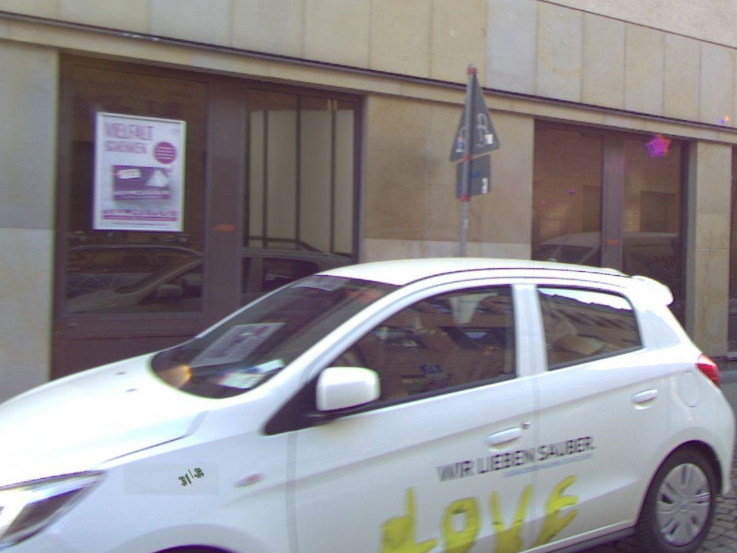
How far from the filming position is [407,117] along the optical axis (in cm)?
620

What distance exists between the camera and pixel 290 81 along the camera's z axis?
19.4 ft

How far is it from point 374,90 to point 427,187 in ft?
3.23

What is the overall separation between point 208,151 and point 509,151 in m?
2.88

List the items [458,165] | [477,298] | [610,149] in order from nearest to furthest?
1. [477,298]
2. [458,165]
3. [610,149]

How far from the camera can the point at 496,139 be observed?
6.60m

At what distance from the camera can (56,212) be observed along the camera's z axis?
5325 mm

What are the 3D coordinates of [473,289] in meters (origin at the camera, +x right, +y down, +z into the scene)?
(0.48, 0.06, 3.04)

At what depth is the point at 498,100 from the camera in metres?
6.49

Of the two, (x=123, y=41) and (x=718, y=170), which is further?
(x=718, y=170)

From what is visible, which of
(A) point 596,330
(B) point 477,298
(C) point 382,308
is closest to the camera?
(C) point 382,308

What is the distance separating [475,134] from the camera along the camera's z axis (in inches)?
236

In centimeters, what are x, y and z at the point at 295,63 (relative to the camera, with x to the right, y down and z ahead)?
(-61, -175, 575)

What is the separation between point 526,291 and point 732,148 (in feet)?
21.3

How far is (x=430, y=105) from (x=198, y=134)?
2.11 m

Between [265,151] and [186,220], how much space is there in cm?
86

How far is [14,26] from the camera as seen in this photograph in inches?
198

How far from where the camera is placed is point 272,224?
5961mm

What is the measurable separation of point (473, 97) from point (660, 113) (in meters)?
2.84

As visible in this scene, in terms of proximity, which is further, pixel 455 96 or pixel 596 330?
pixel 455 96

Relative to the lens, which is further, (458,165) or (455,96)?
(455,96)

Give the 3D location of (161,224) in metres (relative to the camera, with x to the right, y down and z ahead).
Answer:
(-1.64, -0.41, 5.65)

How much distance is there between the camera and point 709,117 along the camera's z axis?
25.0 feet
